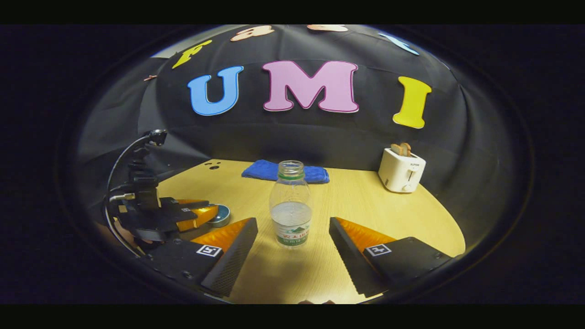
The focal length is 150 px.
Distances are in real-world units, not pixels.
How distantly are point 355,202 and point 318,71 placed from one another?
0.607 metres

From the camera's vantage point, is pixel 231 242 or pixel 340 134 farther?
pixel 340 134

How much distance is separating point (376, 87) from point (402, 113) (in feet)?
0.580

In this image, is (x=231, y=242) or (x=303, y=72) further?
(x=303, y=72)

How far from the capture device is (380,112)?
0.510 m

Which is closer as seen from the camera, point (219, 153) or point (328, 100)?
point (328, 100)

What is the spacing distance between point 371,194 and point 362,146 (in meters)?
0.264

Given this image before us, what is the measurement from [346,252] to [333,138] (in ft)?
2.038

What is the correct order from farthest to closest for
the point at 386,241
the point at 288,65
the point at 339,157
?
the point at 339,157
the point at 288,65
the point at 386,241

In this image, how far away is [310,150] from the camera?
69.3 centimetres

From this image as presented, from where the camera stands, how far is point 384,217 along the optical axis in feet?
1.243

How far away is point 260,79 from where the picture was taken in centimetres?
53.5

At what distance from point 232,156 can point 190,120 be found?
1.203ft

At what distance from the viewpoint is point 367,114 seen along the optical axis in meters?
0.534

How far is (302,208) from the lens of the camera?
22.4 cm

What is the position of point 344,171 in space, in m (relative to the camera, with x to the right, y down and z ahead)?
(0.267, -0.043, 0.692)

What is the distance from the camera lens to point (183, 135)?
69.4cm

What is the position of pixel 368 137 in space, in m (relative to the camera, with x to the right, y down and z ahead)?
(0.358, -0.212, 0.593)

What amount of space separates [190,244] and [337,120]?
2.194 ft

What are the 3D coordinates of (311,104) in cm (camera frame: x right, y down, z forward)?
(9.6, -35.8, 56.7)

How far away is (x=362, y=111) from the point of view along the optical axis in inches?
20.92

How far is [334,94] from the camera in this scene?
51.8 centimetres

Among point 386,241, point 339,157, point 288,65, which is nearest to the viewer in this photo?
point 386,241
